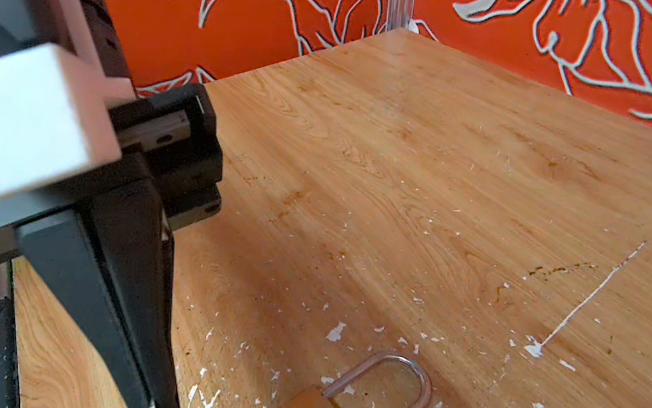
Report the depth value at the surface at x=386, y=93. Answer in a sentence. I'd estimate 676 mm.
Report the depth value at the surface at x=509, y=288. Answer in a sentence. I'd estimate 399 mm.
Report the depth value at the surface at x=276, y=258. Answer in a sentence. I'd estimate 413 mm.
